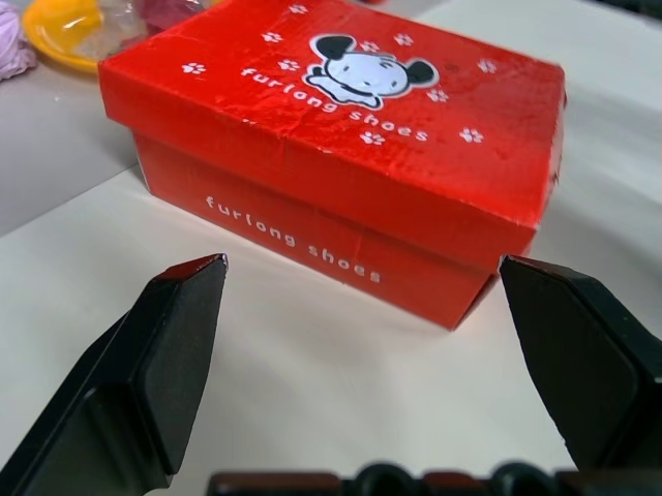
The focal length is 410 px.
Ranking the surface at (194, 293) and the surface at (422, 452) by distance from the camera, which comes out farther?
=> the surface at (422, 452)
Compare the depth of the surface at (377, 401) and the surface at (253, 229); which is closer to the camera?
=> the surface at (377, 401)
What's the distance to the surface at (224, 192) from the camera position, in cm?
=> 21.2 cm
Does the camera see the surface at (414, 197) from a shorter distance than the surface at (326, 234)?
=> yep
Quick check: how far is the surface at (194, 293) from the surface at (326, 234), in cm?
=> 12.2 cm
